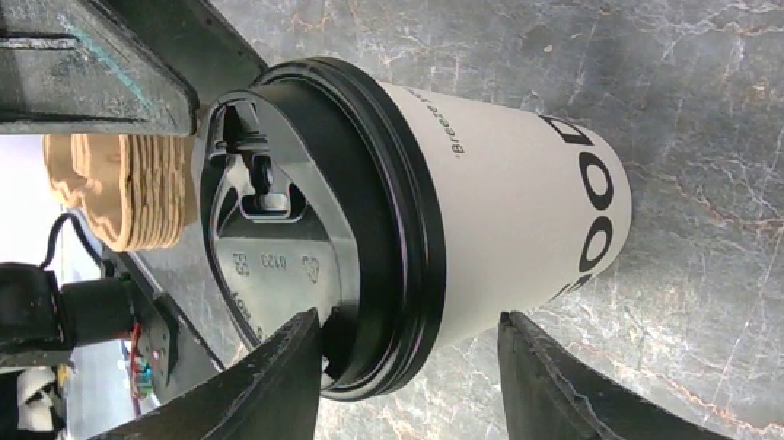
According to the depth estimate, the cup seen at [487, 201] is 5.8in from the camera.
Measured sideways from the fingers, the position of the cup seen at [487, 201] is 0.7in to the right.
